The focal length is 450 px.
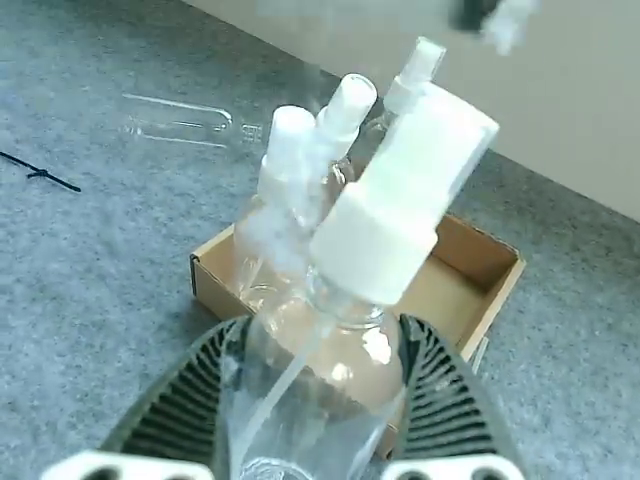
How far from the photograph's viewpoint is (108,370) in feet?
0.790

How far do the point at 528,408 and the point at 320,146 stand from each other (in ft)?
0.648

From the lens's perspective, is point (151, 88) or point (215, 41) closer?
point (151, 88)

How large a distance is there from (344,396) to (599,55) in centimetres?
39.7

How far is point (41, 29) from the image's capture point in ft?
1.514

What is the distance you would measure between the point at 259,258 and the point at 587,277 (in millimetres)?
272

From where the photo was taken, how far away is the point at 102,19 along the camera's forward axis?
499 mm

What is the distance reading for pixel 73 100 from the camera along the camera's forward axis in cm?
39.2

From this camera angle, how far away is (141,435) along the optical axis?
0.258 ft

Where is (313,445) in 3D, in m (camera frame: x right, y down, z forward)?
(-0.004, 0.050, 0.109)

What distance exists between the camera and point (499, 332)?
0.305 meters

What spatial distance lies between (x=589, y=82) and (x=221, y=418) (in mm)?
420

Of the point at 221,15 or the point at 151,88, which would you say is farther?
the point at 221,15

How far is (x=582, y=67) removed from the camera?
15.13 inches

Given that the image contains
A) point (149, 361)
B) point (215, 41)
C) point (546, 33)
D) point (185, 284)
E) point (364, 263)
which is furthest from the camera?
point (215, 41)

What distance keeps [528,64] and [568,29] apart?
40 mm

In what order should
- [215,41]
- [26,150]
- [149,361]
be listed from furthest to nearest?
[215,41] > [26,150] > [149,361]

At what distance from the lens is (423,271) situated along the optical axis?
32.8 centimetres

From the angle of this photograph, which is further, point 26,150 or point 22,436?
point 26,150

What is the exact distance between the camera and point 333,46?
49.5 cm

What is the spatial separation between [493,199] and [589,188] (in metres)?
0.105

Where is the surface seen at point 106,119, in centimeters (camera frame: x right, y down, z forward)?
(-19.0, -10.2, 38.3)

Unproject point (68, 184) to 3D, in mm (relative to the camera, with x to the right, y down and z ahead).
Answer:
(-184, -39, 317)
